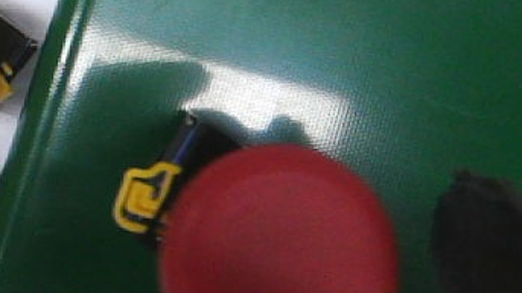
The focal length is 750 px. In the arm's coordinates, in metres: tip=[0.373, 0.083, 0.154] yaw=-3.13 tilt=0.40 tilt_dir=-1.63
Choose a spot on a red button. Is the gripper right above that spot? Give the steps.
Red button: pixel (276, 264)
Where the gripper would land: (182, 239)
Gap right in the picture: about 0.017 m
Gap up in the picture: about -0.003 m
Picture right, in the arm's axes = (cos(yaw), sin(yaw)) = (cos(-3.13), sin(-3.13)) = (-1.000, -0.012)
Picture up, in the arm's axes = (-sin(yaw), cos(yaw)) = (0.012, -1.000)
Move = gap right * picture right + gap up * picture up = 0.017 * (-1.000, -0.012) + (-0.003) * (0.012, -1.000) = (-0.017, 0.003) m
Target = tip + move = (0.373, 0.083) + (-0.017, 0.003) = (0.356, 0.086) m
Length of the move = sqrt((-0.017)^2 + 0.003^2) = 0.017 m
Lined up (within 0.02 m)? 0.017 < 0.02, so yes
